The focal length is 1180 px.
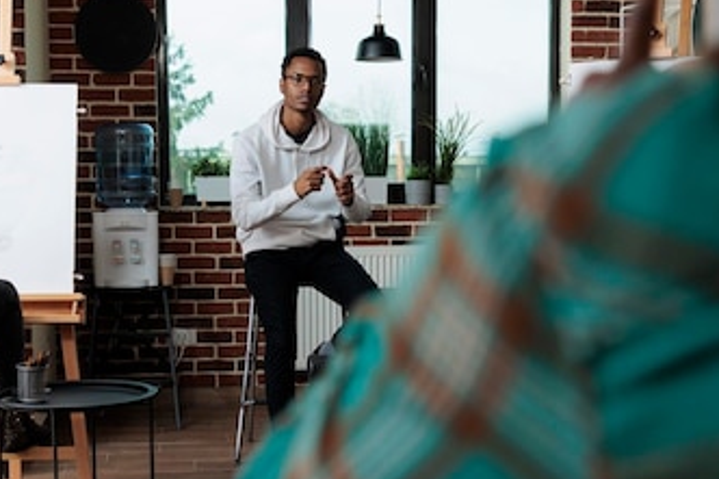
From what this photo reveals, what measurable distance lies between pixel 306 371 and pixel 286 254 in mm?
1478

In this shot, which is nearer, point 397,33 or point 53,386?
point 53,386

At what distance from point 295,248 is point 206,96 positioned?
1889 millimetres

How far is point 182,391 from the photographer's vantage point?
5.85 metres

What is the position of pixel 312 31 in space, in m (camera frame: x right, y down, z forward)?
(-0.24, -1.05, 6.05)

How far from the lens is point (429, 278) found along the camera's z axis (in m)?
0.52

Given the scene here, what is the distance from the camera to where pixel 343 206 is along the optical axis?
14.4 feet

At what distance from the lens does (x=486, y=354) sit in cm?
50

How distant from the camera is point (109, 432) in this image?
4986 mm

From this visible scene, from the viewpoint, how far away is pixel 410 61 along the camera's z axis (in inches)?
241

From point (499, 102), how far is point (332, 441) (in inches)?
228

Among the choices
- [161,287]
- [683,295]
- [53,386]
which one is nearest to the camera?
[683,295]

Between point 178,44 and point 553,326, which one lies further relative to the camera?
point 178,44

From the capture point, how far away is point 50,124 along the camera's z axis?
12.6 feet

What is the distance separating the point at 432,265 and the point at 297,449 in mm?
121

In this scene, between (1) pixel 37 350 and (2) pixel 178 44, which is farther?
(2) pixel 178 44

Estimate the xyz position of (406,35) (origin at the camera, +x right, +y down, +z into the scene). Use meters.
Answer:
(0.23, -1.03, 6.11)

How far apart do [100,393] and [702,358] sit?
9.17ft

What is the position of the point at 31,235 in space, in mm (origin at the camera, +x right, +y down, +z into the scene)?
(-1057, -14, 3767)

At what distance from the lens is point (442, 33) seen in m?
6.15

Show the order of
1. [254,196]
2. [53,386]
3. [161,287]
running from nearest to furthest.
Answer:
[53,386]
[254,196]
[161,287]

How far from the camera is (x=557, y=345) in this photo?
489 mm

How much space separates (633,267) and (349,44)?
18.7 feet
